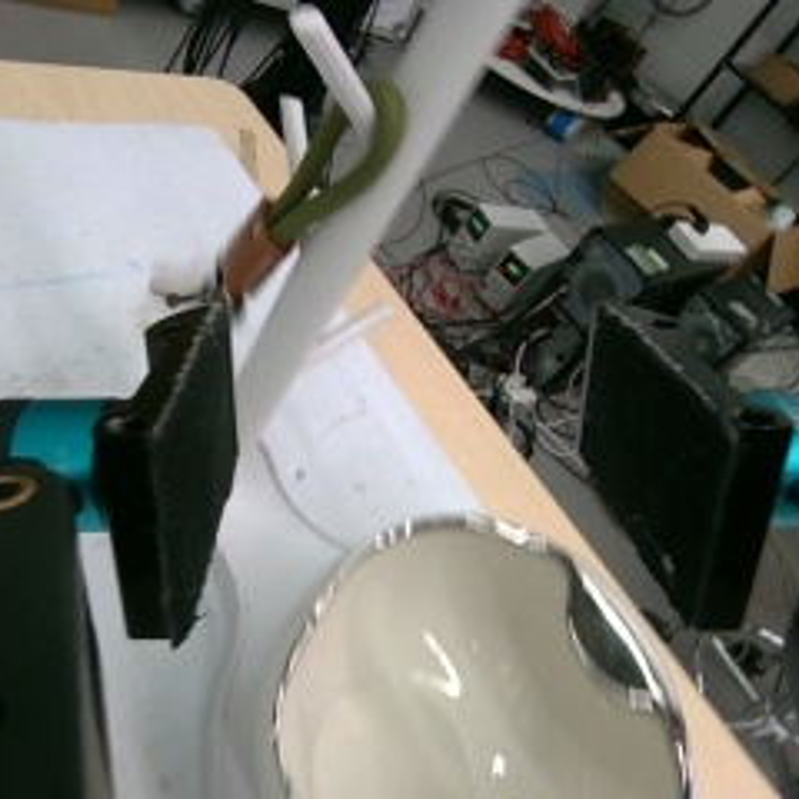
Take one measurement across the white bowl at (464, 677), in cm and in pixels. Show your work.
Physical size ≈ 11.1 cm
Edge pixels: (287, 655), (657, 655)
Size in pixels = 657 - 287 = 370 px
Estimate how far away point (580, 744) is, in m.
0.23
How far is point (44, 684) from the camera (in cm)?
5.1
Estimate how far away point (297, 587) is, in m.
0.29
